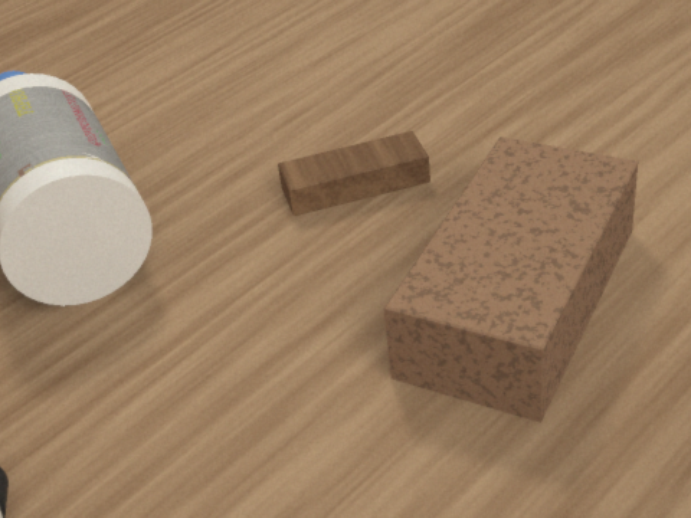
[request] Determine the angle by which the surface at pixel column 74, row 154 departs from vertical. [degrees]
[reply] ~70 deg
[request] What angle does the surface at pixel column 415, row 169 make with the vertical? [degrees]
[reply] ~0 deg
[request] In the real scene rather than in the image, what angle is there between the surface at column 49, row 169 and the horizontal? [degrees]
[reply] ~2 deg
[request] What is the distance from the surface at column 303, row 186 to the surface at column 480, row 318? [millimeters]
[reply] ~147 millimetres
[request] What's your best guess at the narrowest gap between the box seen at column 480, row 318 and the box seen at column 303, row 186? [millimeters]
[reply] ~39 millimetres
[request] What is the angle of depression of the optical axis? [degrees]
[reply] ~39 deg
